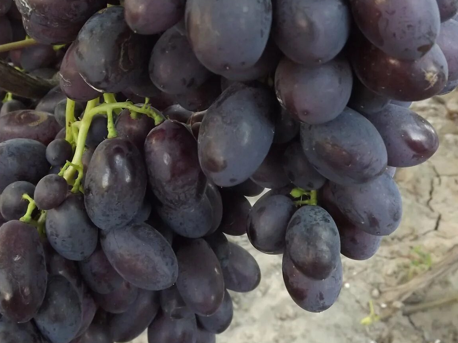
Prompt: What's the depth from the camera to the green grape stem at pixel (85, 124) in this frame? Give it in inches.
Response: about 8.2 in

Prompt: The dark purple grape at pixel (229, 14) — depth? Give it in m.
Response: about 0.156 m

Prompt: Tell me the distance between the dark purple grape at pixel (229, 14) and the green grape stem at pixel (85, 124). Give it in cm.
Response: about 7.5 cm

